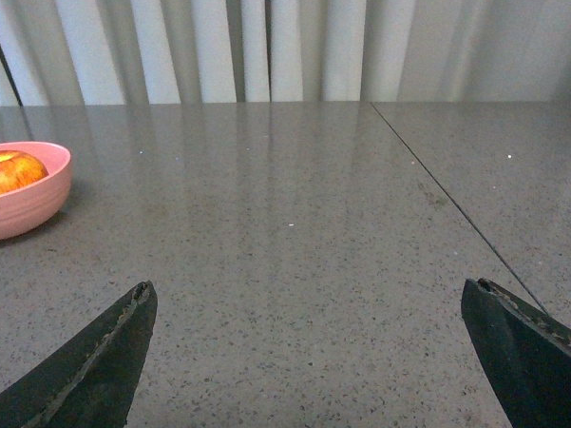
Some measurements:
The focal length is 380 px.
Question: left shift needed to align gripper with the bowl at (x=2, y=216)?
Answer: yes

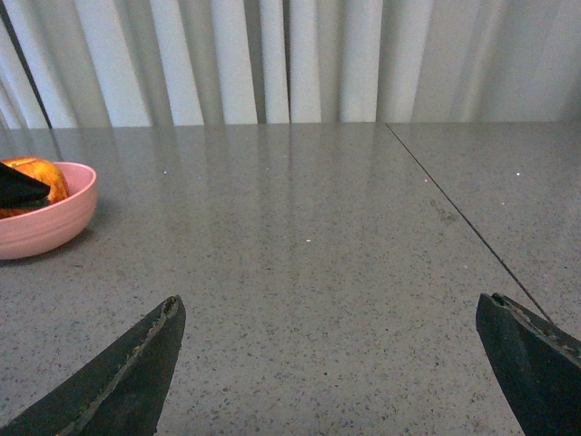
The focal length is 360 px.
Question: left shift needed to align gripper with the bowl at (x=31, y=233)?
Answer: yes

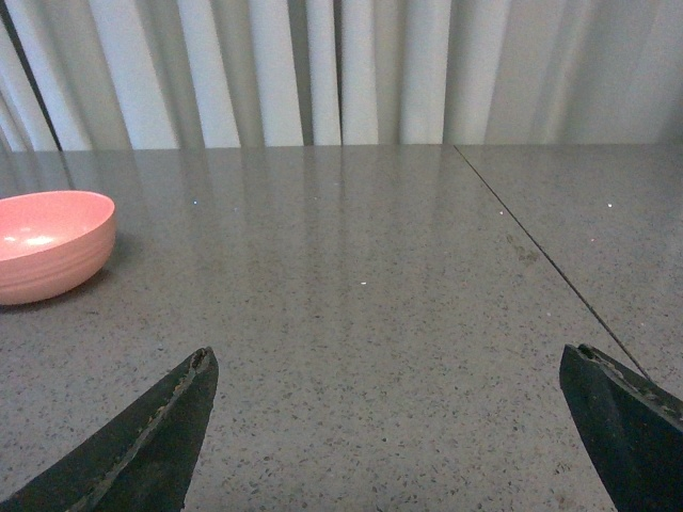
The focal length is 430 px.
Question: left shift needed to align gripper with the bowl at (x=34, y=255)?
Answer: yes

